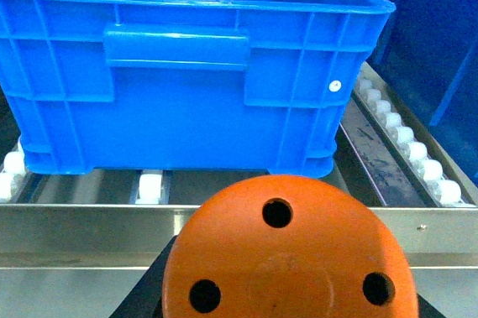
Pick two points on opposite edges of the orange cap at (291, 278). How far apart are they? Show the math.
True size: about 4.9 cm
Endpoints: (163, 278), (412, 278)
Size in pixels = 412 - 163 = 249 px
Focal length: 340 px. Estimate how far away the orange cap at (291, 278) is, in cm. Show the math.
Distance = focal length * true size / size in pixels = 340 * 4.9 / 249 = 6.7 cm
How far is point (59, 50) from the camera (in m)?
0.25
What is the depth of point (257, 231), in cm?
6.5
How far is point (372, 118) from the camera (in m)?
0.46
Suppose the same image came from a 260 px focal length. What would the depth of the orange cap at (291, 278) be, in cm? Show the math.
Distance = focal length * true size / size in pixels = 260 * 4.9 / 249 = 5.1 cm
